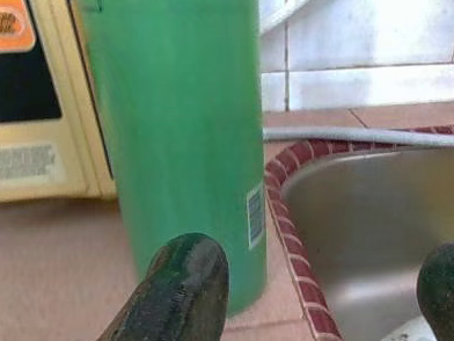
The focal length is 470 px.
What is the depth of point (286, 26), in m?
0.392
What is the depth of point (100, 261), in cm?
23.1
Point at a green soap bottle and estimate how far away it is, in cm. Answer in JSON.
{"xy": [169, 19], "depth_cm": 13.7}
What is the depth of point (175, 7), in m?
0.136
